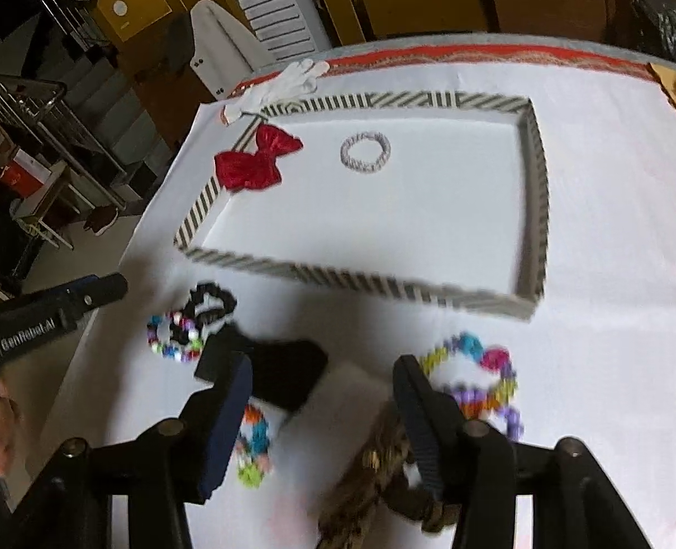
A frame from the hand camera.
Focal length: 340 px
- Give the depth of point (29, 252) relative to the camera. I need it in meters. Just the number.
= 2.285
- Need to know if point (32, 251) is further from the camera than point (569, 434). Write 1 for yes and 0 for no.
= 1
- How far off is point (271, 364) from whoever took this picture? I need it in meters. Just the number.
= 0.227
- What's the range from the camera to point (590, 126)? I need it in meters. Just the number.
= 0.282
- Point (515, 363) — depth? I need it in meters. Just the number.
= 0.205
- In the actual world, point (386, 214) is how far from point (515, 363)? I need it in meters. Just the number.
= 0.166
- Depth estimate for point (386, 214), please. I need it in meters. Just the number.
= 0.298
